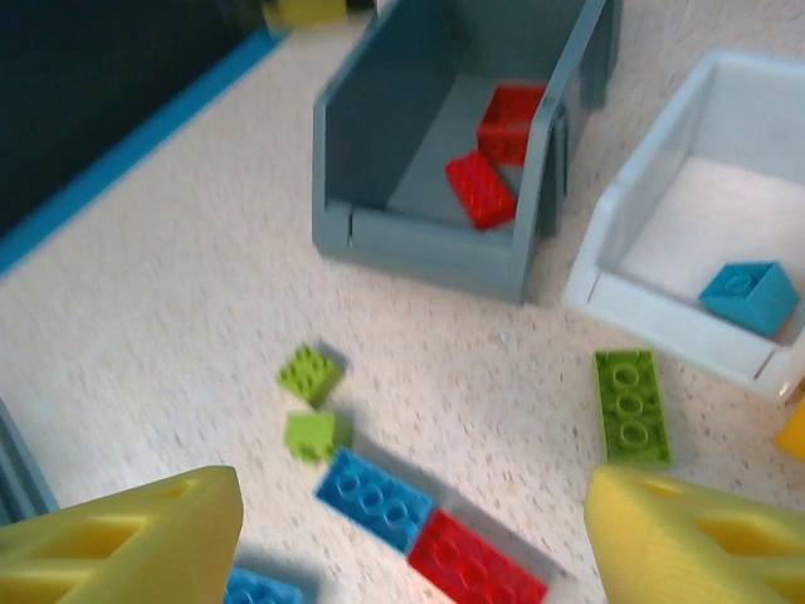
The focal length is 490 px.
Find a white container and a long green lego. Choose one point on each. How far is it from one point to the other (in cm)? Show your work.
White container: at (654, 308), depth ~ 26.4 cm
Long green lego: at (632, 404), depth ~ 26.5 cm
Difference in the image plane ~ 5.3 cm
Depth difference = 26.5 - 26.4 = 0.1 cm
Straight-line distance = sqrt(difference in the image plane**2 + depth difference**2) = sqrt(5.3**2 + 0.1**2) = 5.3 cm
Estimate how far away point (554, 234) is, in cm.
35.0
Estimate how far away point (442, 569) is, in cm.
24.5
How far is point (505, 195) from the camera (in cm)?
35.7
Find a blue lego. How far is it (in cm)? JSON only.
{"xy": [749, 295], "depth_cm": 27.4}
